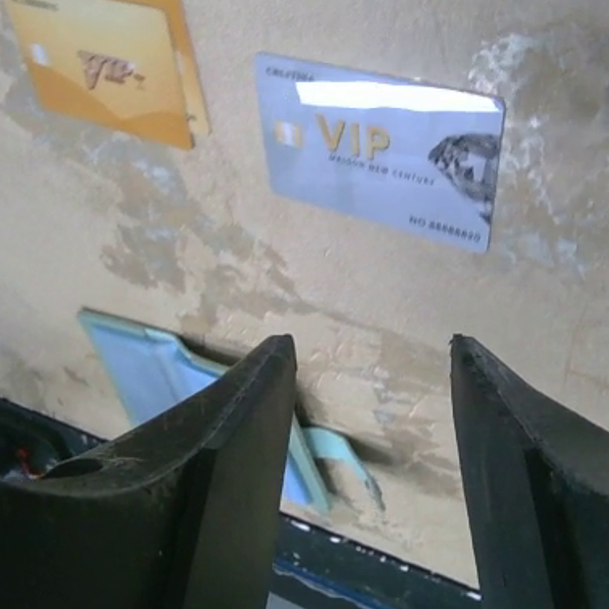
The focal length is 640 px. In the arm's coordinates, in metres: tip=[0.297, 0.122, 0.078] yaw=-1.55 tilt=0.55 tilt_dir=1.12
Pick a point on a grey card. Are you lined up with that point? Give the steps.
Grey card: pixel (400, 153)
Going straight down, the gripper lands at: (477, 212)
Gap right in the picture ≈ -0.027 m
Gap up in the picture ≈ 0.015 m
Picture right, in the arm's axes = (cos(yaw), sin(yaw)) = (cos(-1.55), sin(-1.55)) = (0.021, -1.000)
Picture up, in the arm's axes = (-sin(yaw), cos(yaw)) = (1.000, 0.021)
Move = gap right · picture right + gap up · picture up = -0.027 · (0.021, -1.000) + 0.015 · (1.000, 0.021) = (0.014, 0.027) m
Goal = tip + move = (0.297, 0.122) + (0.014, 0.027) = (0.311, 0.149) m
Length of the move = √(0.014² + 0.027²) = 0.030 m
Lined up (within 0.02 m)? 0.030 ≥ 0.02, so no
